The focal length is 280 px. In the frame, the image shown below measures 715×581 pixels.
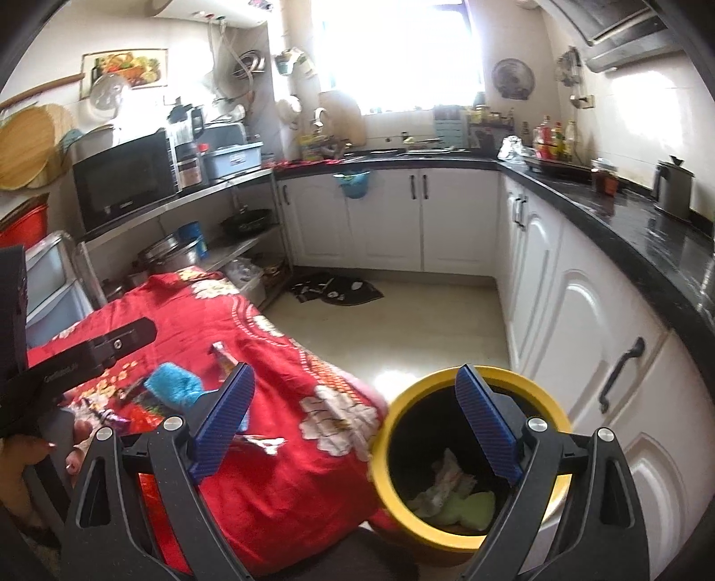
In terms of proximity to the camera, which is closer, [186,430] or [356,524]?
[186,430]

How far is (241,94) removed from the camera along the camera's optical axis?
4.671 feet

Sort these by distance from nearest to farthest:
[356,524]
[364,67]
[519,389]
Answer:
[356,524]
[519,389]
[364,67]

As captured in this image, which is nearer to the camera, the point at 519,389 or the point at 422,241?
the point at 519,389

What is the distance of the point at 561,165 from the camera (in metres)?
0.62

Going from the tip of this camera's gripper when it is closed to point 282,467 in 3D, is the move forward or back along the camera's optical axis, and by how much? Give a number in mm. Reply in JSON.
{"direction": "forward", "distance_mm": 97}

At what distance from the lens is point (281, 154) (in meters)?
1.70

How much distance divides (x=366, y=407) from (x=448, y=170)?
4.097 feet

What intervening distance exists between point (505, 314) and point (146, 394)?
4.030 feet

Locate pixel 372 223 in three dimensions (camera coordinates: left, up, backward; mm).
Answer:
(-95, 391, -1491)

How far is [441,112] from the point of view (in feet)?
4.82

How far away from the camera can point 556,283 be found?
1.639 ft

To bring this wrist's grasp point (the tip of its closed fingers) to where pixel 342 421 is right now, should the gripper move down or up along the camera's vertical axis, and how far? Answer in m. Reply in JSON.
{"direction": "down", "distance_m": 0.101}

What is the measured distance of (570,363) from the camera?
381 mm

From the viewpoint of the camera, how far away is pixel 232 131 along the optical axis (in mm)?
1349

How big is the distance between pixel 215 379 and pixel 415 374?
86.1 cm

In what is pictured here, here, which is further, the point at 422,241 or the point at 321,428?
the point at 422,241

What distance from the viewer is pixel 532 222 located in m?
0.70

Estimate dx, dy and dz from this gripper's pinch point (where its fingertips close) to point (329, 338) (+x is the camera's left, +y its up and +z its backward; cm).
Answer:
(12.5, -18.1, -116.7)

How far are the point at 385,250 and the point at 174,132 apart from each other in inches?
51.38

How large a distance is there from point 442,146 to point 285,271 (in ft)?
4.23

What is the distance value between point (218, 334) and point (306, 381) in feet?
0.69

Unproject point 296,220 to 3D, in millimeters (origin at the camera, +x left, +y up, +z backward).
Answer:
(363, 453, -1636)

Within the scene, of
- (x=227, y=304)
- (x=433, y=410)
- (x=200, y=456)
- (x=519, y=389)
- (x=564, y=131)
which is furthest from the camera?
(x=564, y=131)

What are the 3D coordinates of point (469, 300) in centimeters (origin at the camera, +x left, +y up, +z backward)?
(-62.1, -3.6, -140.6)

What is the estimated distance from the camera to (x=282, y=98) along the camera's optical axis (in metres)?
1.51

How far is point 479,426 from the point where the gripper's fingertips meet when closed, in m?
0.06
